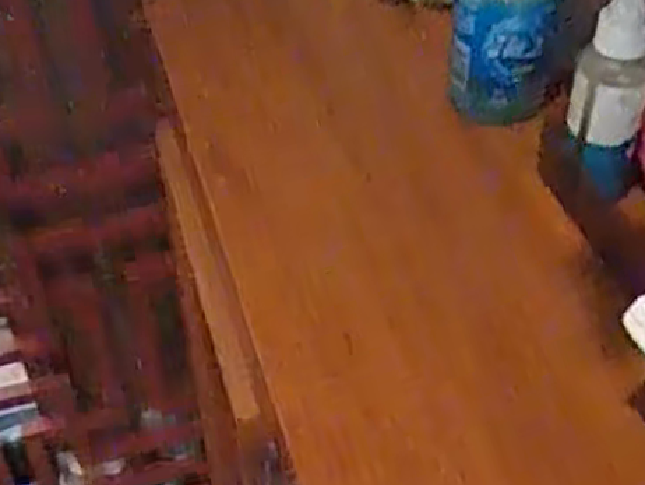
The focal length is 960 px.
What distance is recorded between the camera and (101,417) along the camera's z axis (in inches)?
45.71

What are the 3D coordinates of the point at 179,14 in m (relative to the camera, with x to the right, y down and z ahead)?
(-0.108, -0.171, 0.711)

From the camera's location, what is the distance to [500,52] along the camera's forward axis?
1.992 ft

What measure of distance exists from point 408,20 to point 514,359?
1.035ft

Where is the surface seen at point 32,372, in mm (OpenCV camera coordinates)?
(-327, 146, 1082)

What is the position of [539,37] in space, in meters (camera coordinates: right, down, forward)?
(0.138, -0.131, 0.607)

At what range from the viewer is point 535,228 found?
0.582 metres

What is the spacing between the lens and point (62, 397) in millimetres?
1130

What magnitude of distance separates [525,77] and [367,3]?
16.9 cm

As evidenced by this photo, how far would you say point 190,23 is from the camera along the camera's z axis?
71.6 cm

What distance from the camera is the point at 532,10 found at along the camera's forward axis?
0.597 meters

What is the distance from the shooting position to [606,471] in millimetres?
522

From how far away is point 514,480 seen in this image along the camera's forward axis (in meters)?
0.545

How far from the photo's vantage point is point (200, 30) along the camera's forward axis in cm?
72.5

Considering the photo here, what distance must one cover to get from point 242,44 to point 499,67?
0.229 m

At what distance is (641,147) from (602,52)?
0.214 feet
